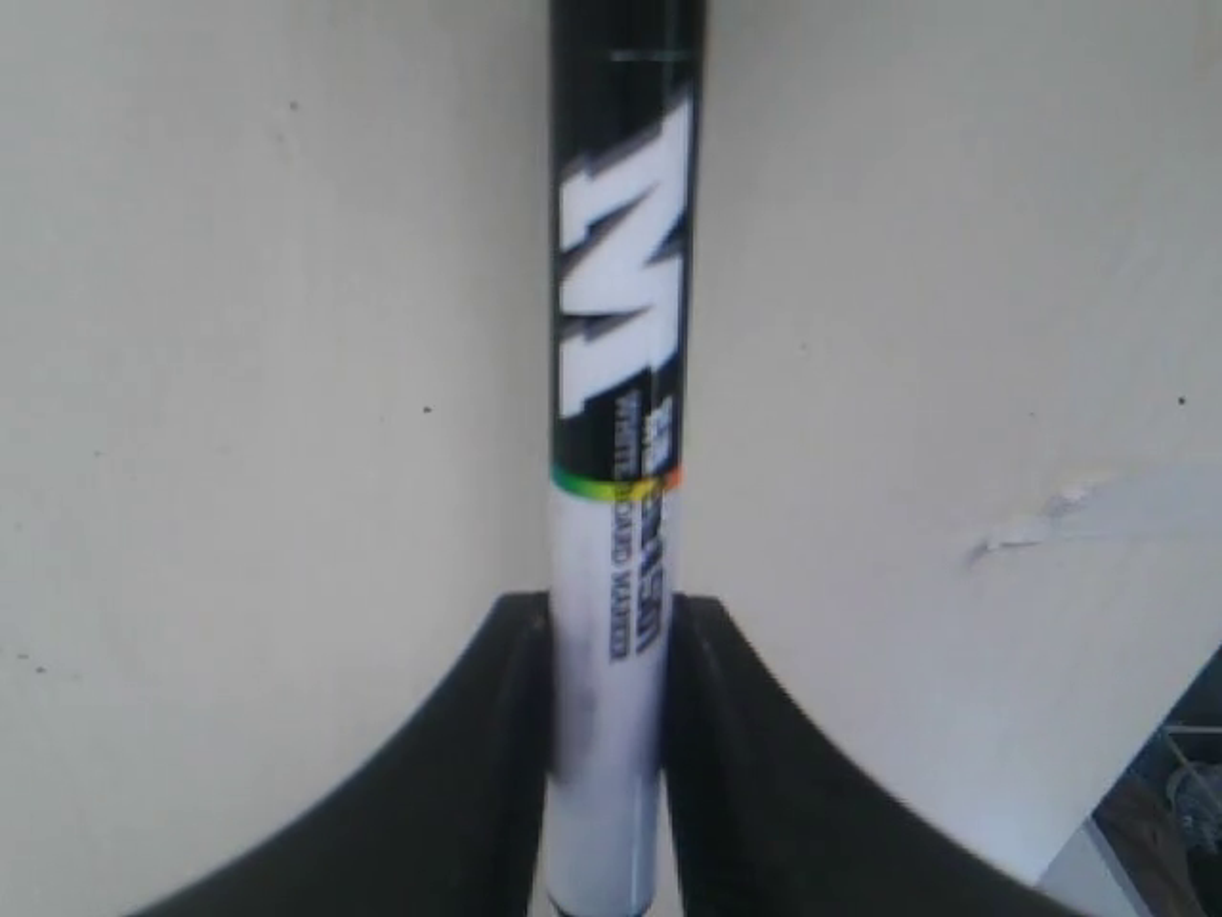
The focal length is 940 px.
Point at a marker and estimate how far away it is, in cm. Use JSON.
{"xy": [625, 56], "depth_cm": 8.1}
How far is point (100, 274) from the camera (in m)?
0.137
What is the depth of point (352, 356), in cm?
15.0
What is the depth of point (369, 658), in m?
0.195
